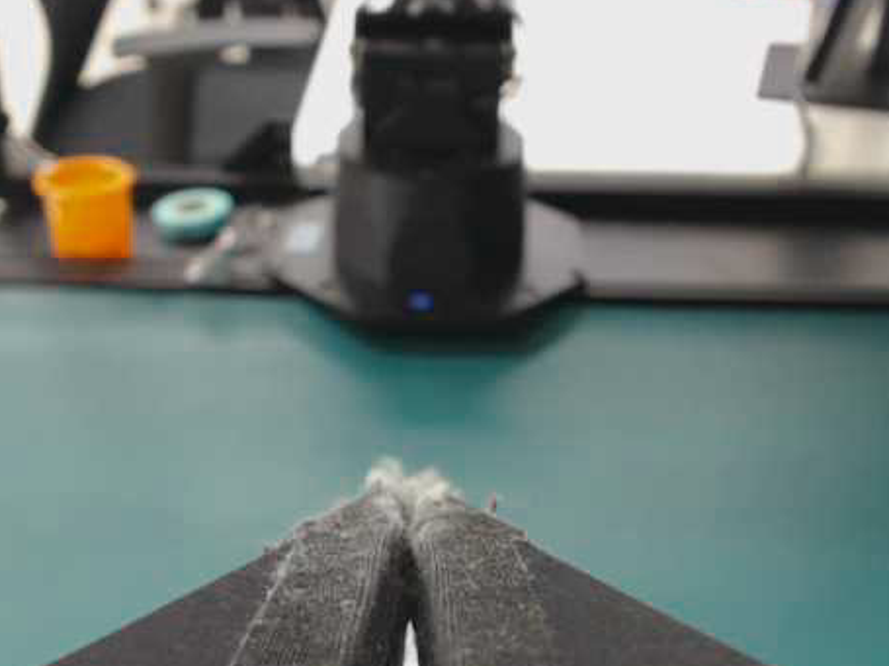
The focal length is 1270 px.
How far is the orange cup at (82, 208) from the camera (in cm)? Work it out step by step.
Physical size ≈ 6.0 cm
Endpoints: (43, 208), (131, 208)
Size in pixels = 131 − 43 = 88 px
Distance = focal length × physical size ÷ size in pixels = 1270 × 6.0 ÷ 88 = 86.6 cm
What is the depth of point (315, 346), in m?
0.781
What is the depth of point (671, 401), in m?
0.741
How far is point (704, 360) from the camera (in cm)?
78.6
